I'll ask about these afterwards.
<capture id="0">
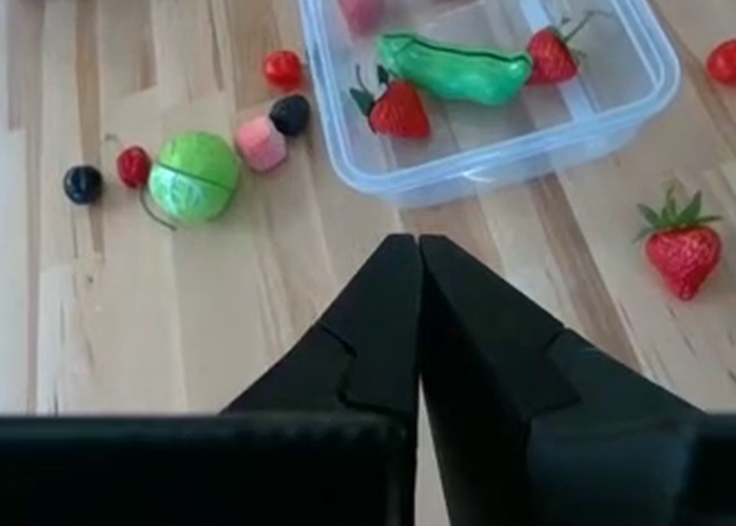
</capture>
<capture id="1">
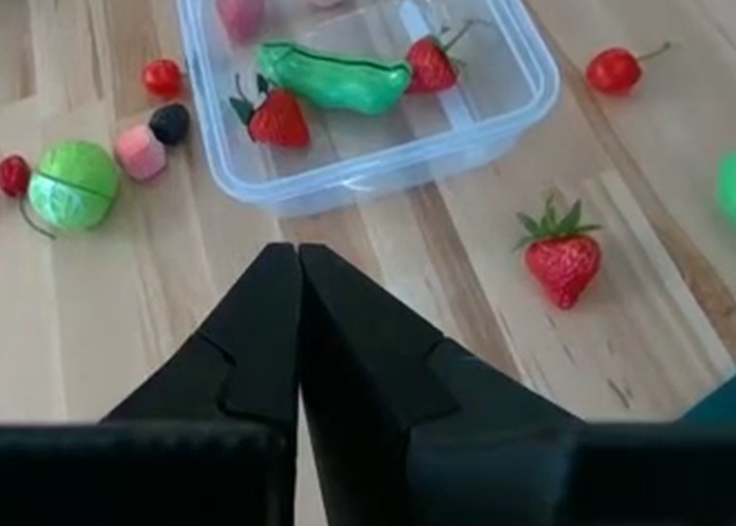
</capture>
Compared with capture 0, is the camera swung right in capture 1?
yes

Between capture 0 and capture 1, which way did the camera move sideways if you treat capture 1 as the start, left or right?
left

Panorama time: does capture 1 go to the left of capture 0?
no

